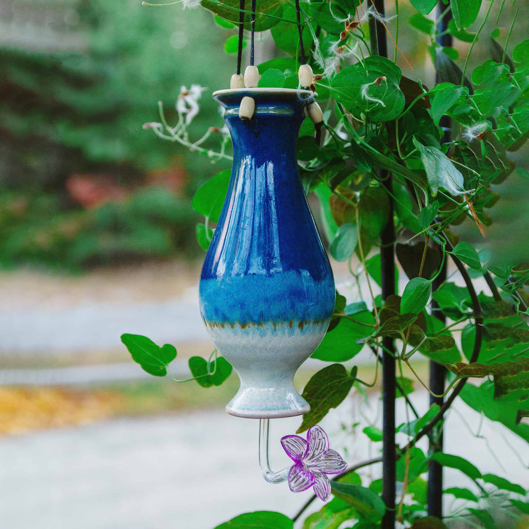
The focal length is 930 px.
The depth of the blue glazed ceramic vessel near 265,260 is 50.8cm.
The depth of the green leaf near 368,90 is 52.7cm.
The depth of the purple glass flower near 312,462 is 53.3cm.
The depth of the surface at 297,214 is 52.5cm.
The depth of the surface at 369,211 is 63.6cm.
